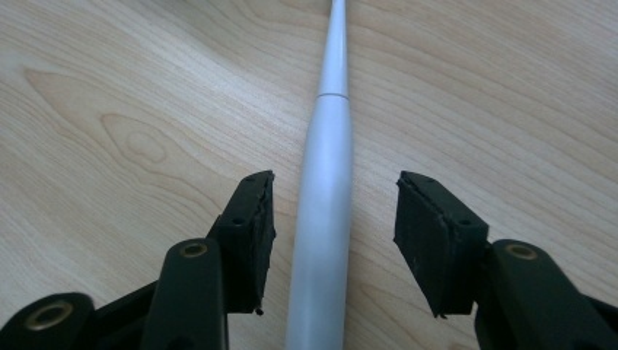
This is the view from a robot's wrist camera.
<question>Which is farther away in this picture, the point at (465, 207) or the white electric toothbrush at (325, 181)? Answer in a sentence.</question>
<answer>In terms of distance to the camera, between the point at (465, 207) and the white electric toothbrush at (325, 181) the larger belongs to the white electric toothbrush at (325, 181).</answer>
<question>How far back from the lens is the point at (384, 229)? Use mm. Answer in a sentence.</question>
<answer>From the viewpoint of this photo, the point at (384, 229) is 156 millimetres away.</answer>
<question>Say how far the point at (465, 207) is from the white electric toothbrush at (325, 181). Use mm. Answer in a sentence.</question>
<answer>The actual distance between the point at (465, 207) and the white electric toothbrush at (325, 181) is close to 70 millimetres.</answer>
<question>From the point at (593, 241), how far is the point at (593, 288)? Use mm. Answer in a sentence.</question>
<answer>Going straight from the point at (593, 241) to the point at (593, 288) covers 21 millimetres.</answer>
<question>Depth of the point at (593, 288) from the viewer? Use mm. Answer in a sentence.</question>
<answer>From the viewpoint of this photo, the point at (593, 288) is 145 millimetres away.</answer>
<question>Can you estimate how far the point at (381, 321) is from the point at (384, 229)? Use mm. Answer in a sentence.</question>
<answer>The point at (384, 229) and the point at (381, 321) sit about 43 millimetres from each other.</answer>
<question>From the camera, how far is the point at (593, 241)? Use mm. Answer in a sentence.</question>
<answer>As far as I can tell, the point at (593, 241) is 148 millimetres from the camera.</answer>
